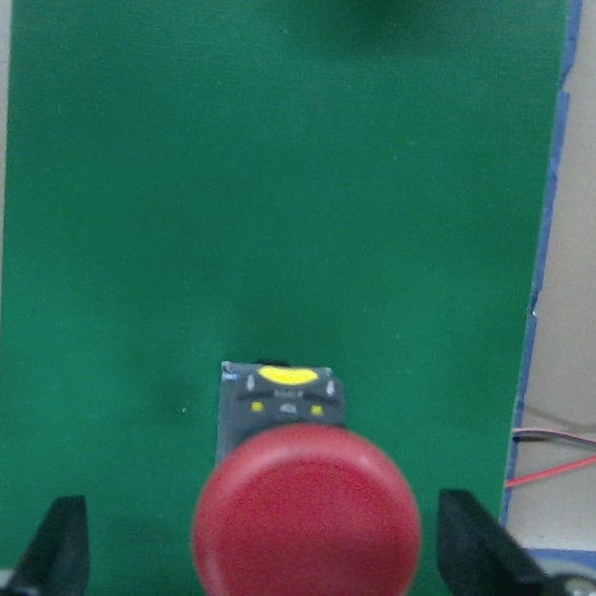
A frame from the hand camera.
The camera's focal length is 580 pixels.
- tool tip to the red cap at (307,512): 2.9 centimetres
